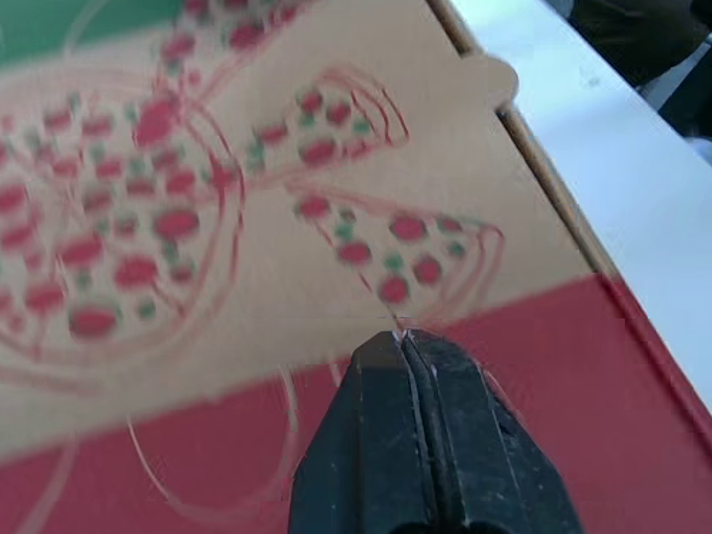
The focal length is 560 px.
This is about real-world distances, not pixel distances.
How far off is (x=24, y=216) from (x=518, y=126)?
0.401 feet

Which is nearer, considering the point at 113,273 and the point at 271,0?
the point at 113,273

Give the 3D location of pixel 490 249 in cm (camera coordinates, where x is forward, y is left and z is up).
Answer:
(11.9, -2.8, 0.4)

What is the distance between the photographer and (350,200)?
0.130 m

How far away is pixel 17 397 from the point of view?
0.361ft

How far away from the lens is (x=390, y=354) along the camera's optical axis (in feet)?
0.291

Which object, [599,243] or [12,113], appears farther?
[12,113]

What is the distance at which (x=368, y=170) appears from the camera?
0.134 m

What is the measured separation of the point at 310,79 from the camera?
0.503 ft

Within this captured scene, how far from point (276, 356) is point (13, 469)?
0.174 feet

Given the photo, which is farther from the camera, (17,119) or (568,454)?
(17,119)

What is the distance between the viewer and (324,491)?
0.061 m

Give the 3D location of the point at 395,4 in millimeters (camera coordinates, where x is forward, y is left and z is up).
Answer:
(166, -12, 76)

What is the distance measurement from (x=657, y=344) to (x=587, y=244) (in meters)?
0.025

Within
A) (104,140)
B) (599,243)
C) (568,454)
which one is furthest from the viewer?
(104,140)

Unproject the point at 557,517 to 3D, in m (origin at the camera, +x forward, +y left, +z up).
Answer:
(0.059, -0.022, -0.027)

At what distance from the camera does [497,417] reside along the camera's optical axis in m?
0.070

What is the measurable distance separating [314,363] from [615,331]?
0.188ft

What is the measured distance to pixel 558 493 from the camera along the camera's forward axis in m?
0.062

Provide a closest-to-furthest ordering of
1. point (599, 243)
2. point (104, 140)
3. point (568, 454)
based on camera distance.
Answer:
point (568, 454)
point (599, 243)
point (104, 140)

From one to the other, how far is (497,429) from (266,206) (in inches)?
3.22

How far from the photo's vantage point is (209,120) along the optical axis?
0.149 metres

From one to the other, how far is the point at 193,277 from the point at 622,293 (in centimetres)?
8.9
